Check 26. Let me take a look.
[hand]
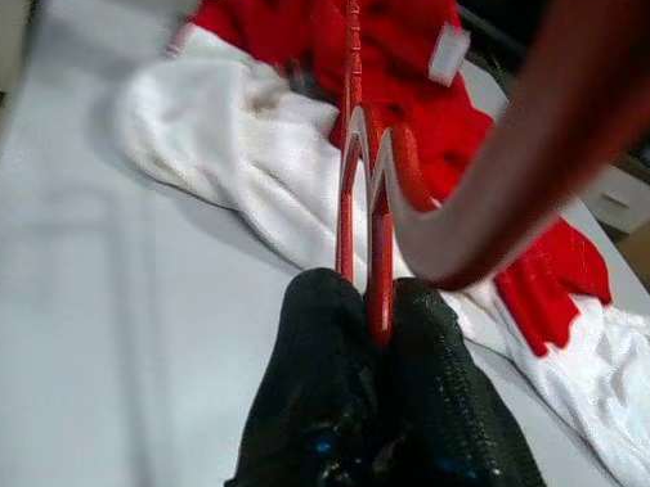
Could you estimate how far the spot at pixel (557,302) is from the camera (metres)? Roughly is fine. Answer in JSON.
{"result_m": 0.40}
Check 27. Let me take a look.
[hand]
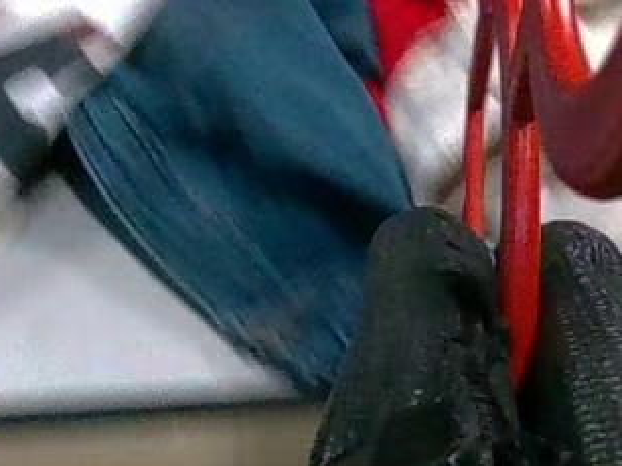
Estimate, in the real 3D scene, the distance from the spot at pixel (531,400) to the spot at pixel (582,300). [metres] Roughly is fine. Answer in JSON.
{"result_m": 0.01}
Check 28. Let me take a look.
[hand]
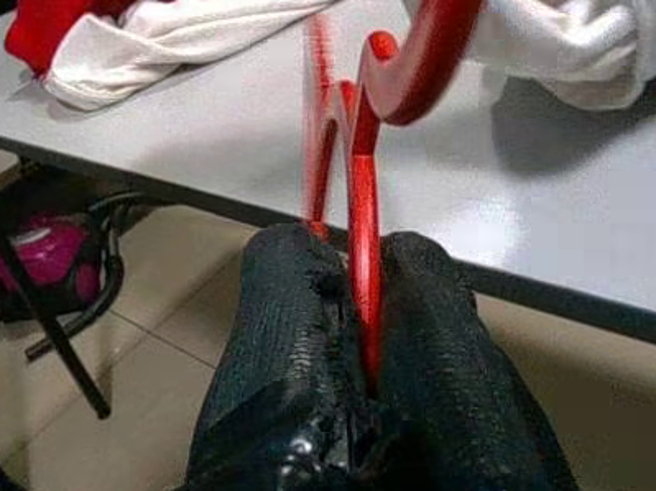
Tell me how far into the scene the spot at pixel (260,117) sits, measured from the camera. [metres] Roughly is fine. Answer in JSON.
{"result_m": 0.43}
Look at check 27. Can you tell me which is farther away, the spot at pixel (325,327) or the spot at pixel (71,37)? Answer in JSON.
{"result": "spot at pixel (71,37)"}
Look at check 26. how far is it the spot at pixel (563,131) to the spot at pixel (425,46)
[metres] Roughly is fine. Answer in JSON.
{"result_m": 0.32}
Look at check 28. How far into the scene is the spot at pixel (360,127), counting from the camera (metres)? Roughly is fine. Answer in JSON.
{"result_m": 0.09}
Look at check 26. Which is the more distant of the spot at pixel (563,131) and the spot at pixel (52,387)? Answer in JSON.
{"result": "spot at pixel (52,387)"}
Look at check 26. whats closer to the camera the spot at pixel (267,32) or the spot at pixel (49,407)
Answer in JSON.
{"result": "spot at pixel (49,407)"}
